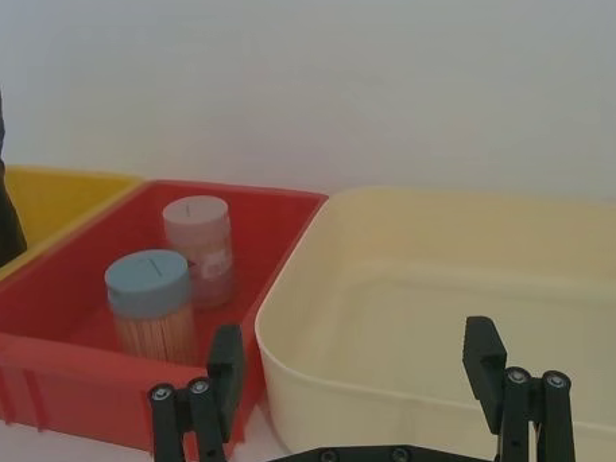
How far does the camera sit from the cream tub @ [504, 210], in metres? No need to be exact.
0.40 metres
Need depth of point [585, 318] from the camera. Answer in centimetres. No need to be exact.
37 centimetres
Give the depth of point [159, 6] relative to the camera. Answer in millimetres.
471 millimetres
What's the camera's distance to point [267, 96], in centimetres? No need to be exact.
48 centimetres
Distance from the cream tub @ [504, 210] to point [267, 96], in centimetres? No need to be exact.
23 centimetres
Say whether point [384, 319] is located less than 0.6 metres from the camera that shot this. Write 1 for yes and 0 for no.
1
